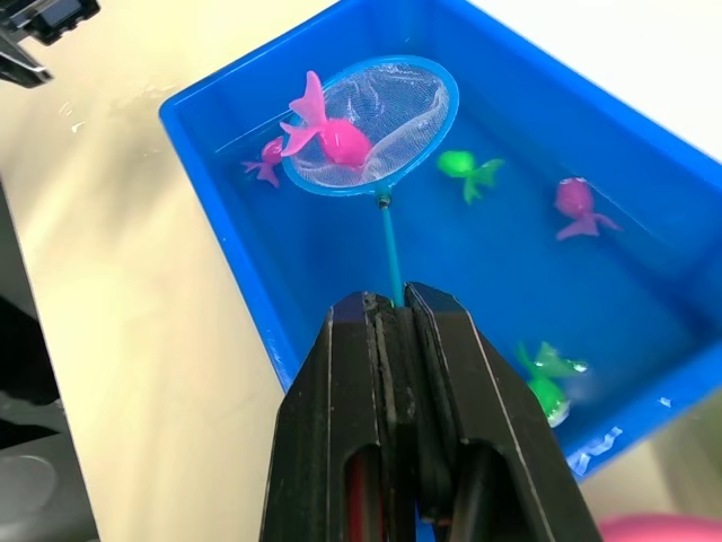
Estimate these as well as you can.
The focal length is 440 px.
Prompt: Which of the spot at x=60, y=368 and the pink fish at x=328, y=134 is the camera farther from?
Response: spot at x=60, y=368

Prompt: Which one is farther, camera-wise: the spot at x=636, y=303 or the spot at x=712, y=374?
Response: spot at x=636, y=303

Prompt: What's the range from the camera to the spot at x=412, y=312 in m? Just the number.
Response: 0.079

